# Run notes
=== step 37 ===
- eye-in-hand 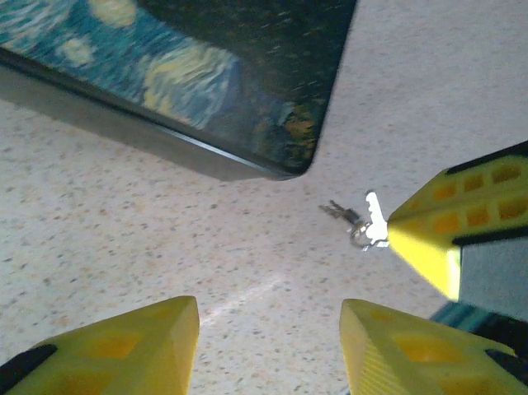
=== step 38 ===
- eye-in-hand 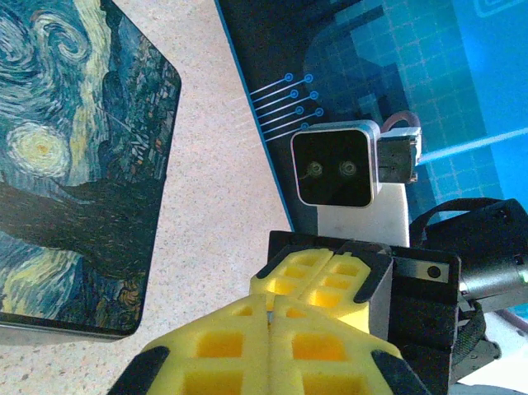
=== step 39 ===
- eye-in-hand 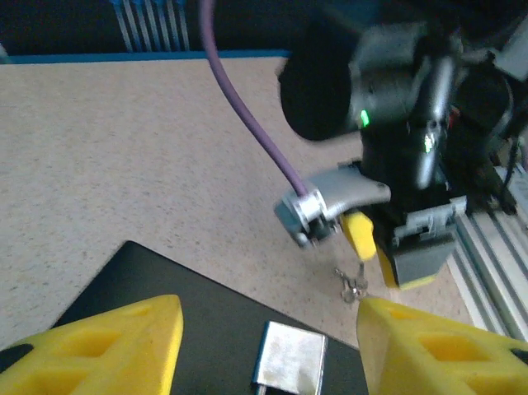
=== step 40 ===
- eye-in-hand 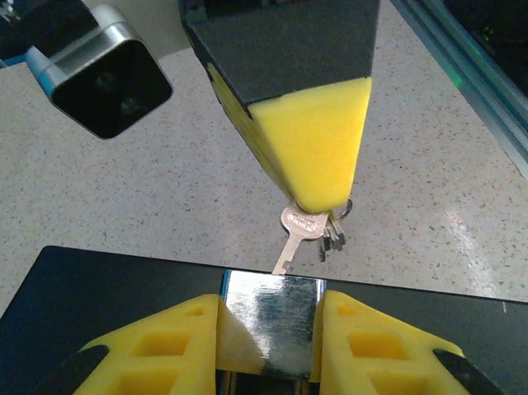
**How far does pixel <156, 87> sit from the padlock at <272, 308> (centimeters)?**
11.1 centimetres

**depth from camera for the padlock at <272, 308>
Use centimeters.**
8.4 centimetres

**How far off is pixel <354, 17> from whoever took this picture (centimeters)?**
9.3 centimetres

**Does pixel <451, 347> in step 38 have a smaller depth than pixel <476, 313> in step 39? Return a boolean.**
true

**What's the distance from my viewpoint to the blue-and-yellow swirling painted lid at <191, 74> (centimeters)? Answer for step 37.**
12.6 centimetres

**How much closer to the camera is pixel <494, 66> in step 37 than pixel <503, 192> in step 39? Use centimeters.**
6.1 centimetres

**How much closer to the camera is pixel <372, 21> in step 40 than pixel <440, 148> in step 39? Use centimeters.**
13.7 centimetres

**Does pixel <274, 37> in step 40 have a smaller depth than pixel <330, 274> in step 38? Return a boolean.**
true

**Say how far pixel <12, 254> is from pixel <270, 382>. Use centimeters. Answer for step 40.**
40.1 centimetres

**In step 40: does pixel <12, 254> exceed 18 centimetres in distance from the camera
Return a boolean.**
true

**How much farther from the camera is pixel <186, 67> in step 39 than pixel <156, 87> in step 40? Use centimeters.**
44.5 centimetres

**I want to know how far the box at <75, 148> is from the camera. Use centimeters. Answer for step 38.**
19.0 centimetres

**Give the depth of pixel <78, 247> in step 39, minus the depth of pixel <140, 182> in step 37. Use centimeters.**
17.2 centimetres

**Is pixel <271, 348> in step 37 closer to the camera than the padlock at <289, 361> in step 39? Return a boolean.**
false

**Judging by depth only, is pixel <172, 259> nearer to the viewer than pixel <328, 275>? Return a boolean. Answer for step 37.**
true

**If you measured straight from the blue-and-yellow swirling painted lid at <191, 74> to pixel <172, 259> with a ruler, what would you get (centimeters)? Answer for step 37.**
12.4 centimetres

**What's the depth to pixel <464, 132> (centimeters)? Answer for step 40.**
32.7 centimetres

